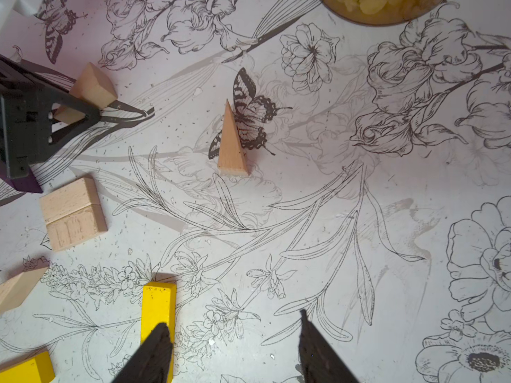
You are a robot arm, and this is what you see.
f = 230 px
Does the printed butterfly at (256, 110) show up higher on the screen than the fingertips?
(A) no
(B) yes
(B)
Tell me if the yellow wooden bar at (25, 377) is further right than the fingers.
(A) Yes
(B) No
(B)
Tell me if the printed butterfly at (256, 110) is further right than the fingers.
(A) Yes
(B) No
(A)
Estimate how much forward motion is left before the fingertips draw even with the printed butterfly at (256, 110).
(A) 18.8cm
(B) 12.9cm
(A)
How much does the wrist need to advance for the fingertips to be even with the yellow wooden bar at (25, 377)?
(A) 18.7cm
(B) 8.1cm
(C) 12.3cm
(B)
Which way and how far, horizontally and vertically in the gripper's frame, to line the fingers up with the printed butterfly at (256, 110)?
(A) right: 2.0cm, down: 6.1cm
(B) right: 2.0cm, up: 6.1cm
(B)
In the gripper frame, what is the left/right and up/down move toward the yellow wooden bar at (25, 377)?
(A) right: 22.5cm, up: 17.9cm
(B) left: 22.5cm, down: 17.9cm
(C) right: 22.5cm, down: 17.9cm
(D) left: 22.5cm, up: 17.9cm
(B)
